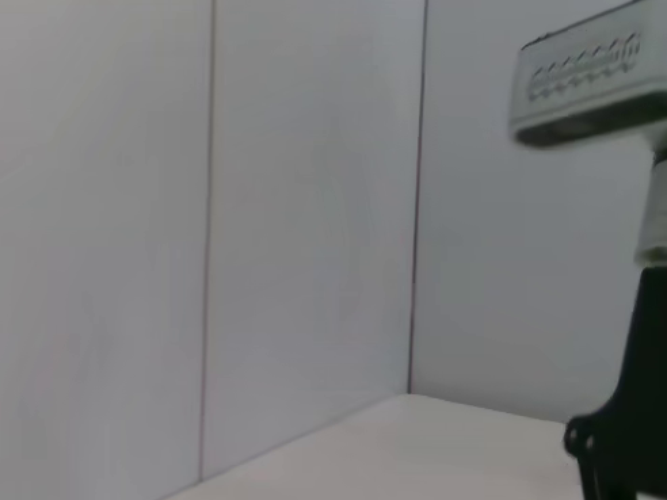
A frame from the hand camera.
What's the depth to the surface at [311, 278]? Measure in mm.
Roughly 784 mm
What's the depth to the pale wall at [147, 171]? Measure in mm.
Roughly 576 mm
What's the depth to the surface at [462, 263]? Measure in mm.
Roughly 955 mm
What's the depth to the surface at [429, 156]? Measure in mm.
Roughly 959 mm
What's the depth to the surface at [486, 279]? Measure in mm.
Roughly 946 mm
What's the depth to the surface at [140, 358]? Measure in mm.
Roughly 592 mm
